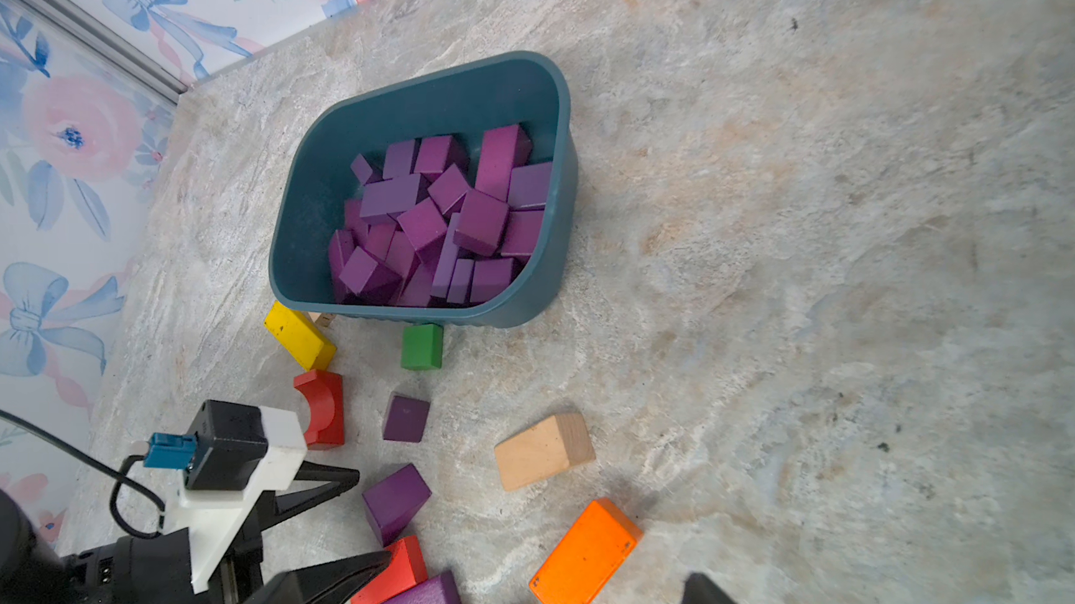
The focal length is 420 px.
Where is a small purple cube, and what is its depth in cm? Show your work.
Pixel: (405, 419)
Edge pixels: (401, 441), (411, 397)
Span in the image = sqrt((411 - 401)**2 + (441 - 397)**2) = 45 px
True span ~ 3.3 cm
Depth = focal length * true span / span in the image = 420 * 3.3 / 45 = 30.8 cm
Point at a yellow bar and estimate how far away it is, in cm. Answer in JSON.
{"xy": [298, 335], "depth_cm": 39.5}
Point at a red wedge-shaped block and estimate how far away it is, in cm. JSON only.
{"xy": [392, 575], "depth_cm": 30.2}
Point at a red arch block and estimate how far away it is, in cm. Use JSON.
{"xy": [321, 407], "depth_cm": 36.8}
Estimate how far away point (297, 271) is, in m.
0.356
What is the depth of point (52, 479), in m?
0.597
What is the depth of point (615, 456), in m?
0.262
